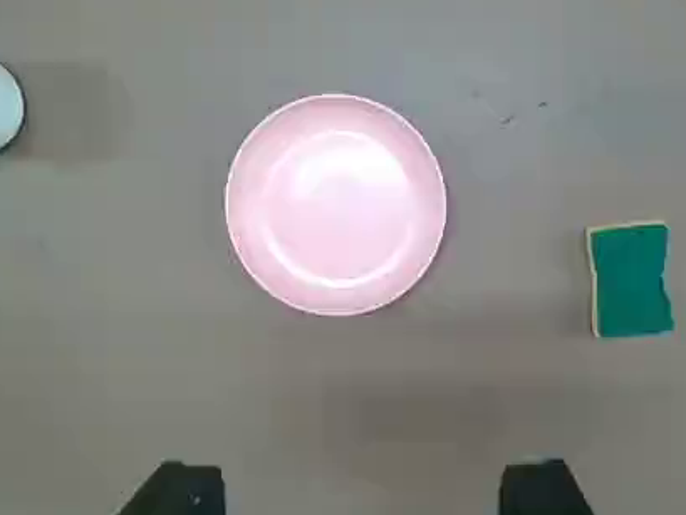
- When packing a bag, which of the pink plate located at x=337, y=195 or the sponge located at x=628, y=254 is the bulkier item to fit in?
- the pink plate
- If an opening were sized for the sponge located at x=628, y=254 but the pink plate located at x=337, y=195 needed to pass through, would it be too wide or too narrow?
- too narrow
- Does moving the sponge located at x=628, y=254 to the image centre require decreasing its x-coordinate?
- yes
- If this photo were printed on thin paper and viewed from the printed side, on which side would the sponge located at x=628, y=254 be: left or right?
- right
